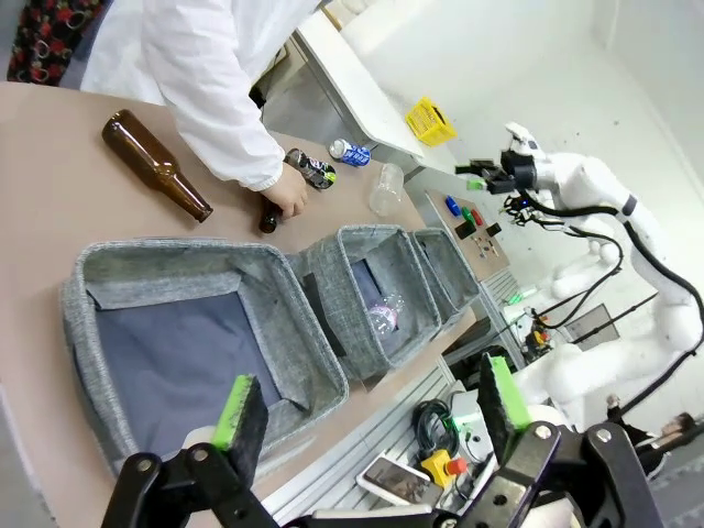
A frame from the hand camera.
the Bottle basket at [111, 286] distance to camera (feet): 1.2
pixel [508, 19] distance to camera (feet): 6.5
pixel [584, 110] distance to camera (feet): 8.9
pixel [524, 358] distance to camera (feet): 6.4
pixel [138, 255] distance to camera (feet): 1.2
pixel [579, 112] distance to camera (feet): 9.0
